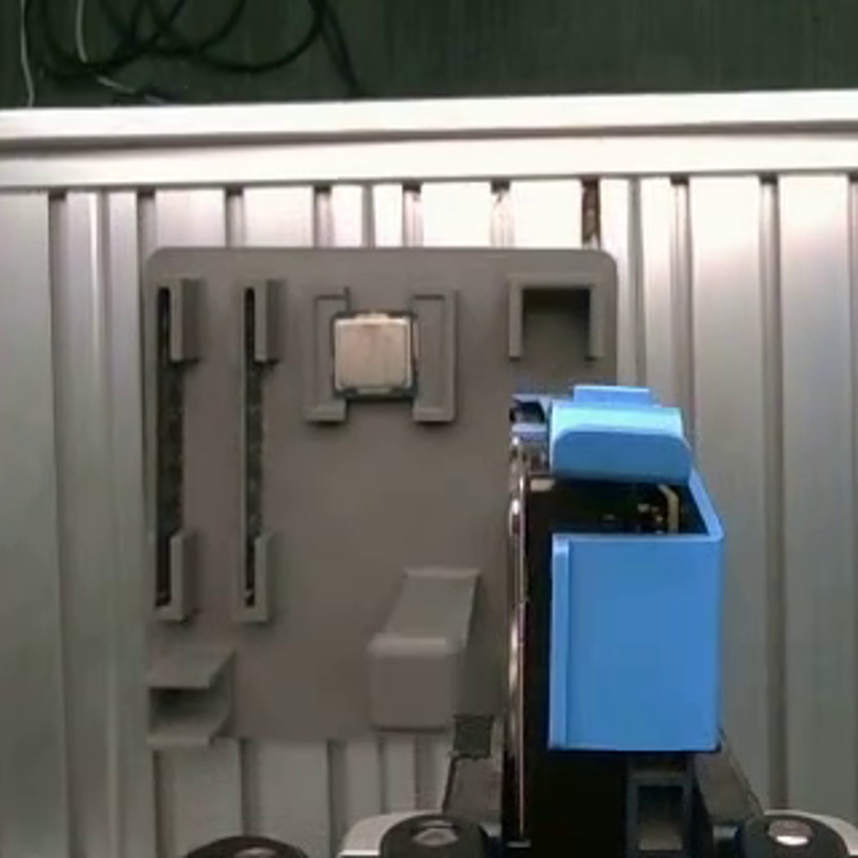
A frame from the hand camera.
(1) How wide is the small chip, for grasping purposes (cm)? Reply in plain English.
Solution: To grasp the small chip, the gripper must open about 3.5 centimeters.
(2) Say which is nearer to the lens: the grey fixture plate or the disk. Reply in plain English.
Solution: The grey fixture plate and the disk differ in depth, and the closer of them is the disk.
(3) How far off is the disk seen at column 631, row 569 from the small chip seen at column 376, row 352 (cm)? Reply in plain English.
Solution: The actual distance between the small chip and the disk is close to 34.5 centimeters.
